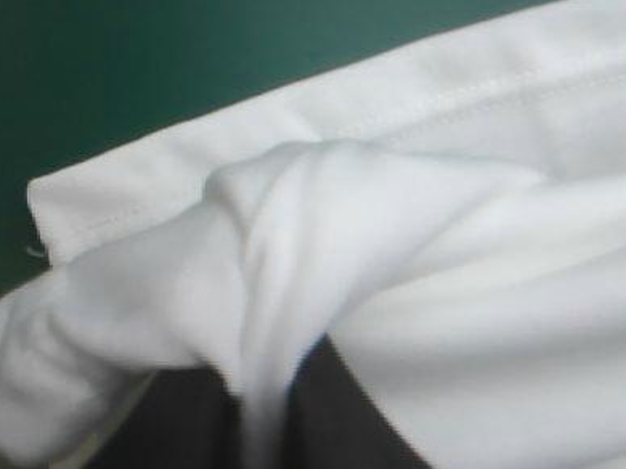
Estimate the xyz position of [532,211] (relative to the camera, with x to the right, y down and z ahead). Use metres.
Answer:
(0.049, -0.006, 0.185)

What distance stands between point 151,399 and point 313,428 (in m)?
0.02

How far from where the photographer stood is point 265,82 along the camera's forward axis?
0.628ft

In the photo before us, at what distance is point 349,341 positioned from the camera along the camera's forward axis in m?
0.18

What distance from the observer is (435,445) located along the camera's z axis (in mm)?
182

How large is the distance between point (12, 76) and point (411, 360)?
0.12 metres

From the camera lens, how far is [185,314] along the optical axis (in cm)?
10.6

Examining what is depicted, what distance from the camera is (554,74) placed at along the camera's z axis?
0.620ft

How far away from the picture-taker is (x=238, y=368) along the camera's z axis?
0.335ft

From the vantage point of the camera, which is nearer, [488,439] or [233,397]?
[233,397]

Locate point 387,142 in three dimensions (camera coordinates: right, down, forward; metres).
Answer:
(0.017, -0.022, 0.186)

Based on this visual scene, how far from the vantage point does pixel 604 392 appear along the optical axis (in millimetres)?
186

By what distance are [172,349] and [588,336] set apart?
0.373 ft

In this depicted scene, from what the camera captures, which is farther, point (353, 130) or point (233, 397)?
point (353, 130)

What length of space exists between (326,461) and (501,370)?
0.11 m

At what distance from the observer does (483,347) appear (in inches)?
7.24

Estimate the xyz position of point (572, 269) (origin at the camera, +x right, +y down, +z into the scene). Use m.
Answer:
(0.058, 0.007, 0.187)

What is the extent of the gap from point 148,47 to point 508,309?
105 mm

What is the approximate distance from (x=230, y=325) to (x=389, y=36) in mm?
110

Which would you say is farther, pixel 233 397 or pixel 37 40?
pixel 37 40

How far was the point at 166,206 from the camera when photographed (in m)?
0.18
